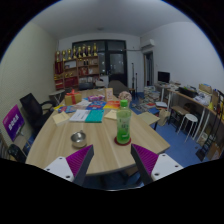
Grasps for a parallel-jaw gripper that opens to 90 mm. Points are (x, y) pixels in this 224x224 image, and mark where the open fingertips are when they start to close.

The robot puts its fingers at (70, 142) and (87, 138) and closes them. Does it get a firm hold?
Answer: Yes

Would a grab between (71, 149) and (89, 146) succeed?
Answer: No

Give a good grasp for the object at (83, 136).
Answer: [[70, 141], [87, 138]]

